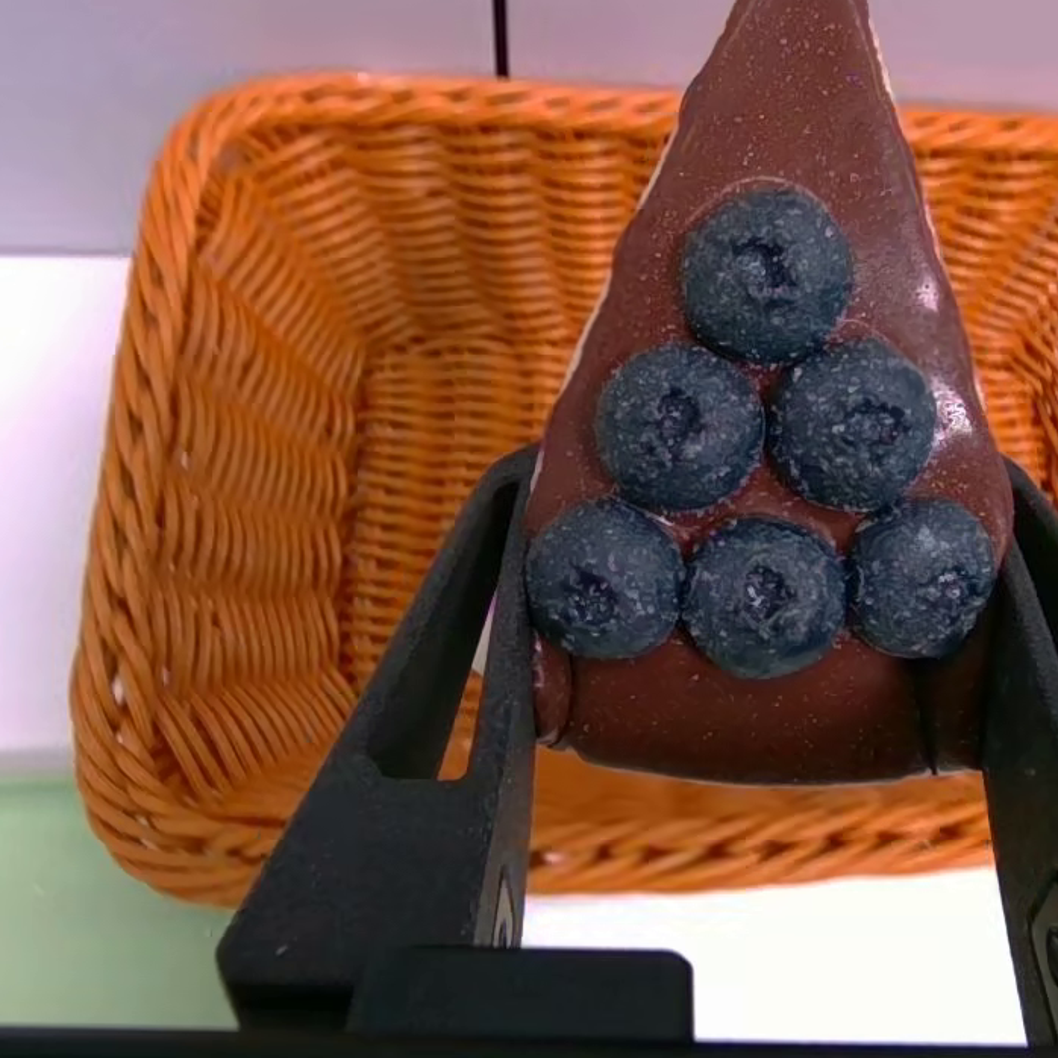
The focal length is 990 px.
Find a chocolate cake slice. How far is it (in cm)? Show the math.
Pixel: (763, 420)
Edge pixels: (570, 375), (972, 375)
Span in pixels = 972 − 570 = 402 px
True span ≈ 3.7 cm
Depth = focal length × true span / span in pixels = 990 × 3.7 / 402 = 9.1 cm
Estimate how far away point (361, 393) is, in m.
0.309
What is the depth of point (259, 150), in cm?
25.0
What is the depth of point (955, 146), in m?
0.268
